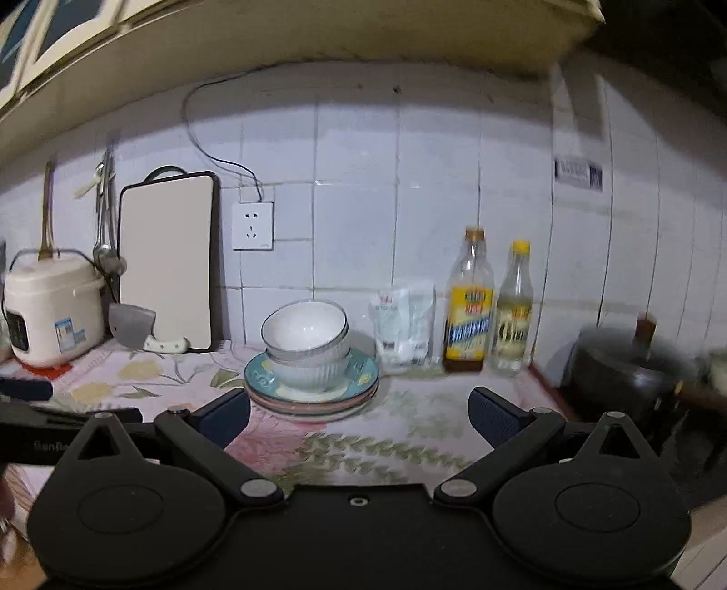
If a lid made to fit the wall socket were put over the cutting board at (165, 216), would it be too small? yes
If this photo were rotated 90 degrees clockwise, would the cutting board at (165, 216) end up nearer the top or bottom? top
From this camera angle, which side of the wall socket should you avoid searching to find the yellow-labelled bottle at (473, 279): left or right? left
Suppose a toss meant for the yellow-labelled bottle at (473, 279) hit the wall socket instead. Did it go wide to the left or right of the target, as seen by the camera? left
Which item needs a wide doorway for the arm to carry it through, the cutting board at (165, 216) or the wall socket? the cutting board
